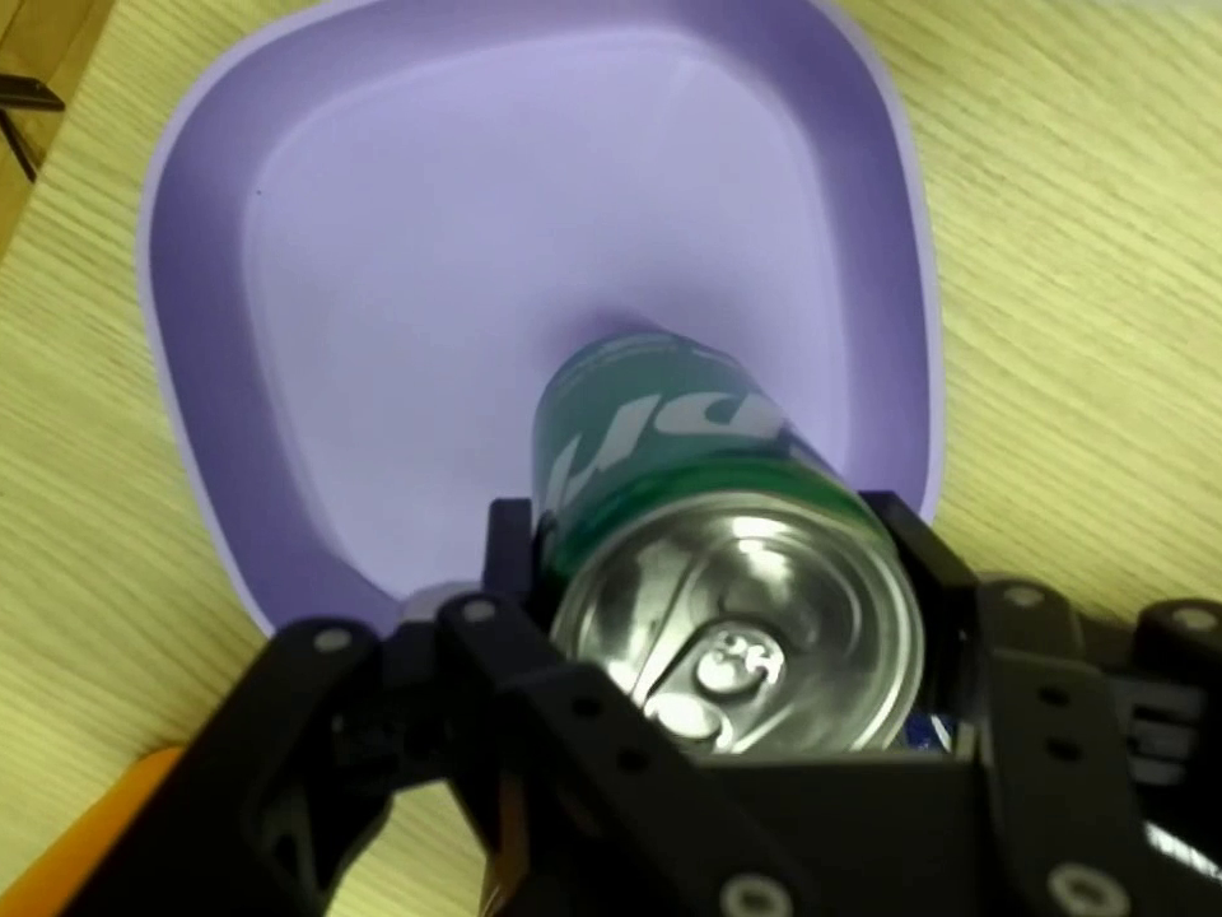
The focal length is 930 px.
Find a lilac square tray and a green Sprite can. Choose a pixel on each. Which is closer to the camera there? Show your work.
Lilac square tray: pixel (472, 182), depth: about 23.5 cm
Green Sprite can: pixel (722, 575), depth: about 13.6 cm
Depths: 13.6 < 23.5
Answer: green Sprite can
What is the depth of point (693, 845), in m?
0.08
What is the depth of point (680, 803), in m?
0.08
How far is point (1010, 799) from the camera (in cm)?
8.1
